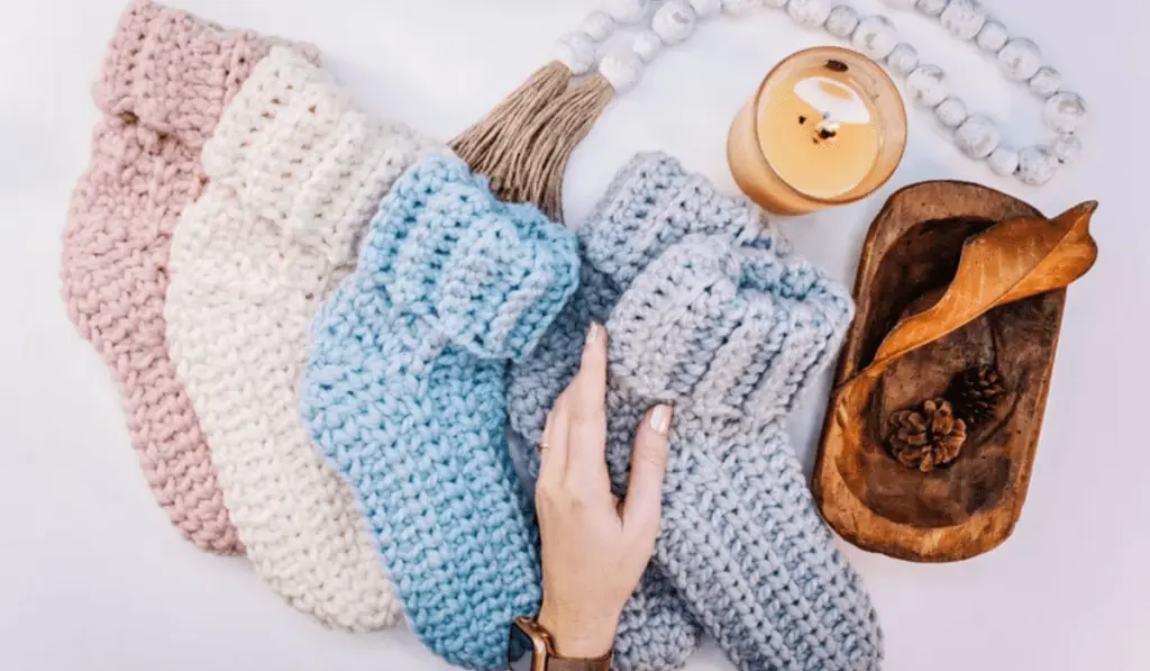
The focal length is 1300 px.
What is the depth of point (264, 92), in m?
0.644
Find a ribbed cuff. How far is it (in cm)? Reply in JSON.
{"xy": [724, 329], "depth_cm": 62.6}
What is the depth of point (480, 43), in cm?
69.9
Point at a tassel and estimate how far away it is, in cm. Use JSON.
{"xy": [548, 147], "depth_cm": 68.3}
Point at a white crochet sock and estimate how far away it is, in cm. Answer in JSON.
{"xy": [266, 325], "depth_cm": 66.7}
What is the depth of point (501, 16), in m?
0.700
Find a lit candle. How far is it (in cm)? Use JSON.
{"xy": [819, 133], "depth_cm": 64.0}
